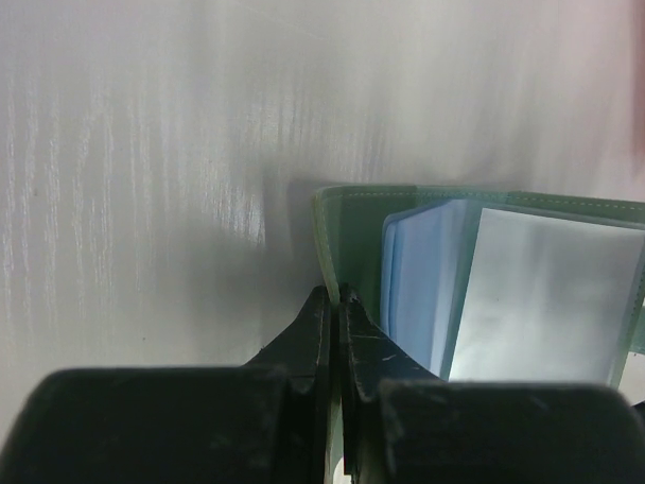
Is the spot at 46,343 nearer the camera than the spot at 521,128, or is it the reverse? The spot at 46,343.
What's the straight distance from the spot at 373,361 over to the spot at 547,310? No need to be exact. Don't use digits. Fourteen centimetres.
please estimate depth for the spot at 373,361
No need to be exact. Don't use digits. Eight centimetres.
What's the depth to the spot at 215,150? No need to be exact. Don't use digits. Twelve centimetres.
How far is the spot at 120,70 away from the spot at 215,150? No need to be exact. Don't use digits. Three centimetres.
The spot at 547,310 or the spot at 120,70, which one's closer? The spot at 120,70.
